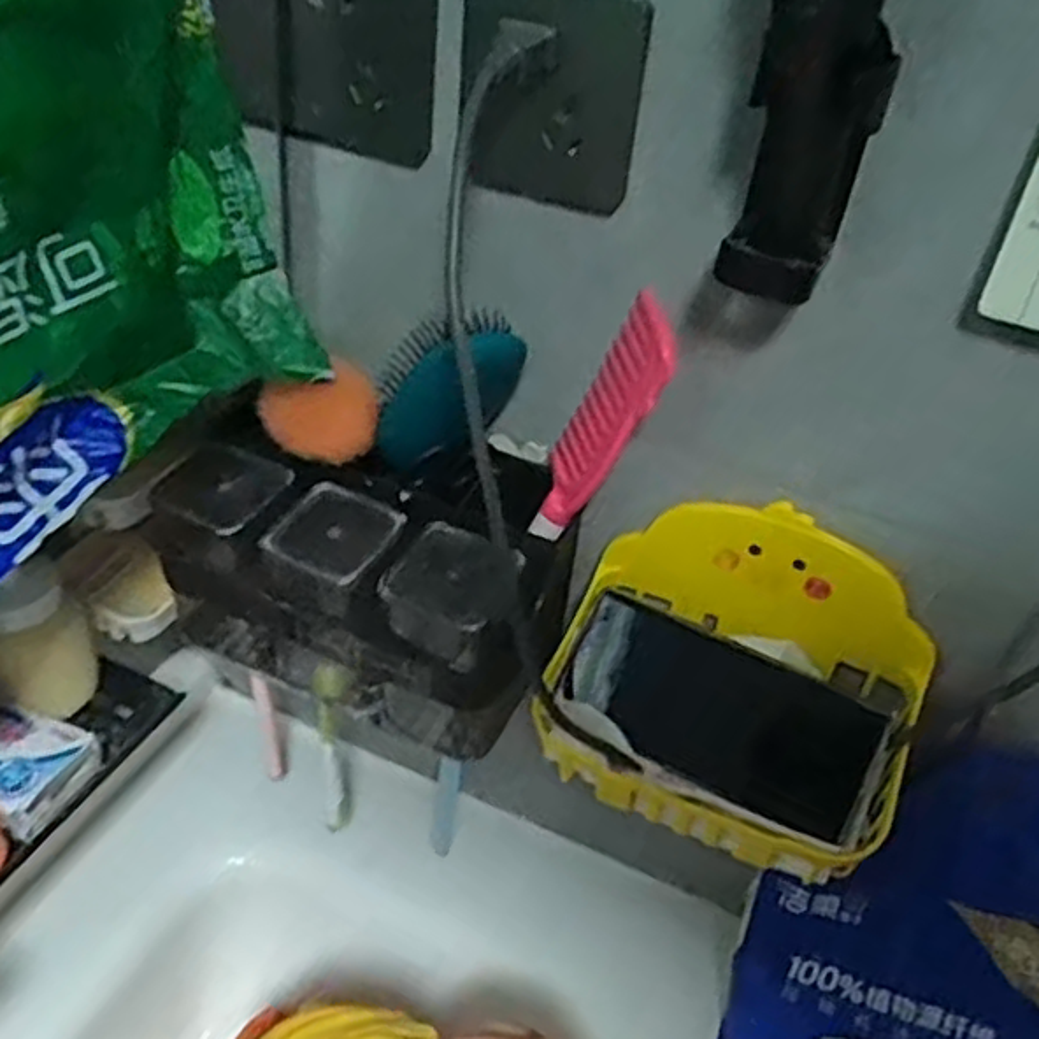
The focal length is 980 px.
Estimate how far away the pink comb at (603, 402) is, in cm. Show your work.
Opposite edges: (665, 313), (539, 538)
Physical size: about 13.3 cm
Apparent size = sqrt((665 - 539)^2 + (538 - 313)^2) = 258 px
Depth = focal length * physical size / apparent size = 980 * 13.3 / 258 = 50.5 cm
